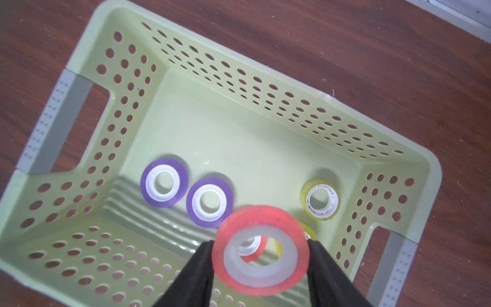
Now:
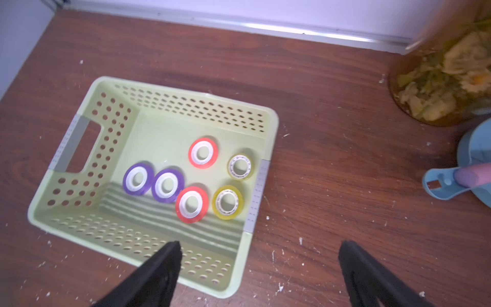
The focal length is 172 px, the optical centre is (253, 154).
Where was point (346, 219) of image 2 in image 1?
[435, 289]
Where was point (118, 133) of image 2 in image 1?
[135, 105]
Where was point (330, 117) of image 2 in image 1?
[447, 152]
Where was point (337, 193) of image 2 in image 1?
[432, 256]
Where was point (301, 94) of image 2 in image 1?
[416, 107]
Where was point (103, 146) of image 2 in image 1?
[112, 127]
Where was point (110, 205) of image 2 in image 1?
[120, 211]
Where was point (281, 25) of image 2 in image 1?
out of view
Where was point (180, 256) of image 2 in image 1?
on the gripper
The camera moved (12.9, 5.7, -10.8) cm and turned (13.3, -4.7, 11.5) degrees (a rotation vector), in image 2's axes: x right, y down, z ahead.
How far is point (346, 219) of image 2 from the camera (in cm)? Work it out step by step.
In image 1: (435, 289)
Lens distortion: small, but non-square pixels can throw off triangulation
Depth ≈ 26.3 cm
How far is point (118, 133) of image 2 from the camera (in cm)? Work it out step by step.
In image 1: (135, 105)
Lens distortion: small
With the camera's turn undone = (135, 105) rotated by (-13.3, 4.7, -11.5) degrees = (154, 168)
Shift in x = 154 - 118 = 36 px
Pixels from centre = 154 - 253 = -99 px
Depth = (focal length · move right - pixels from centre · move ahead) / shift = (172 · 12.9 - (-99) · (-10.8)) / 36 = (2218.8 - 1069.2) / 36 = 1149.6 / 36 = 31.9 cm
